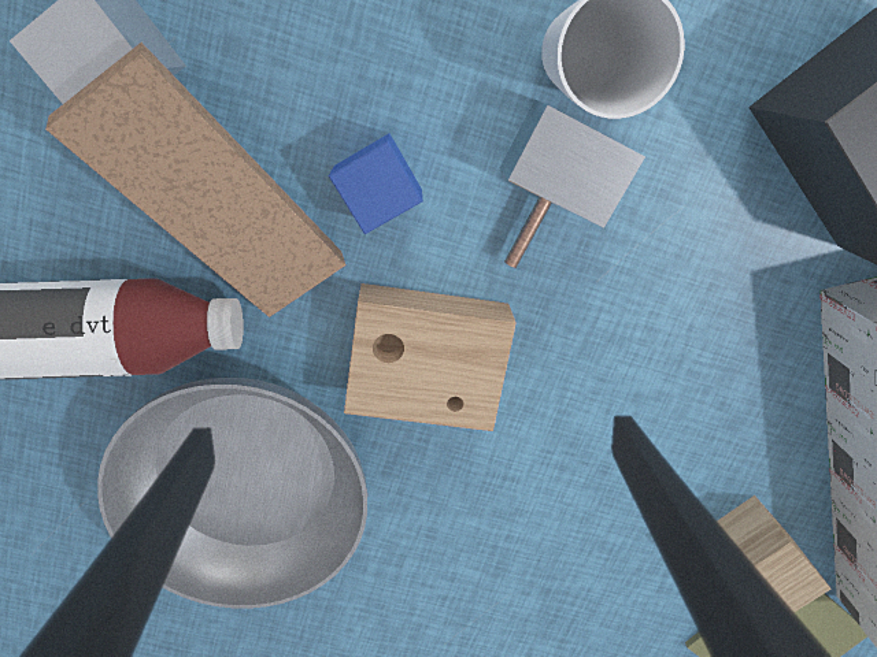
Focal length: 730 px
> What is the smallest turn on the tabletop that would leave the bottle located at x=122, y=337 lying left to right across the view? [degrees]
1 deg
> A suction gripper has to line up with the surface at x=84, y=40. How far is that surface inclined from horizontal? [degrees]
0 deg
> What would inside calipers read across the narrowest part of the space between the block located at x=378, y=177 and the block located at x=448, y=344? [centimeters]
4.0 centimeters
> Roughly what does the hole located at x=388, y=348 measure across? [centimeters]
1.9 centimeters
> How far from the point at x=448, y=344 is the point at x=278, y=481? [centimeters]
16.0 centimeters
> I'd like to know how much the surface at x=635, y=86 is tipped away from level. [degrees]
85 deg
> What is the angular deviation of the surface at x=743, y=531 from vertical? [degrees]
0 deg
